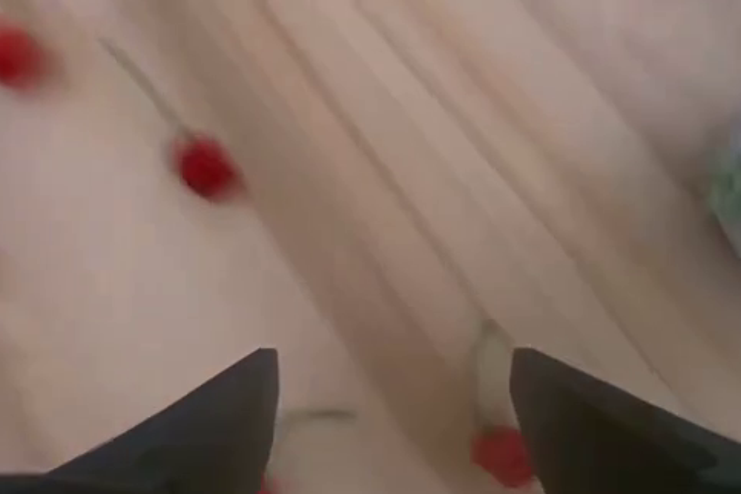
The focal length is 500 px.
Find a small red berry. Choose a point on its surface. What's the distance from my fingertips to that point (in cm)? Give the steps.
Where the fingertips would meet: at (403, 364), depth ≈ 10.9 cm
Small red berry: at (203, 166), depth ≈ 18.5 cm
Ahead = object depth - fingertip depth = 18.5 - 10.9 = 7.6 cm
Right of the fingertips ≈ -6.7 cm
Down from the fingertips ≈ -6.1 cm
Straight-line distance = sqrt(ahead^2 + right^2 + down^2) = sqrt(7.6^2 + (-6.7)^2 + (-6.1)^2) = 11.8 cm
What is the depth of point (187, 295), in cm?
18.7
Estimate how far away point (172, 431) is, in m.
0.067
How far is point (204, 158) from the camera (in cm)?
18.5
